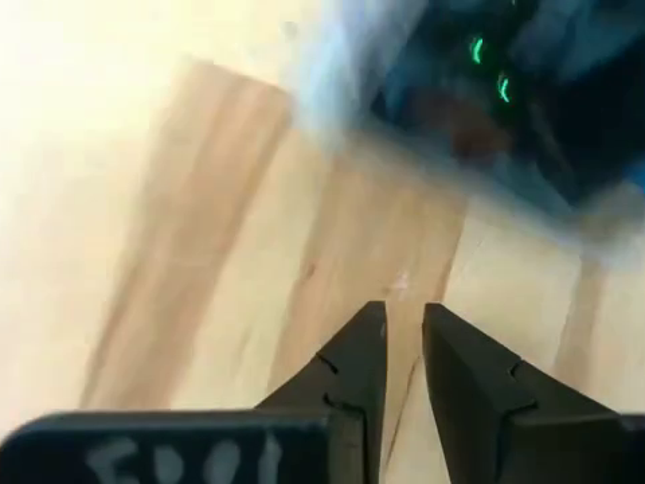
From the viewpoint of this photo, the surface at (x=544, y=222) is 5 inches away.
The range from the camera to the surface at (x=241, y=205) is 5 inches.
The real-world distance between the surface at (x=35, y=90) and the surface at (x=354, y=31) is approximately 3 inches.
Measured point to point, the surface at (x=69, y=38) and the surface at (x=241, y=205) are 2 inches apart.
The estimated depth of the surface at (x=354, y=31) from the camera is 5 inches.
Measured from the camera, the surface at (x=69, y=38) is 4 inches away.
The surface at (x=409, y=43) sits 5 inches from the camera.
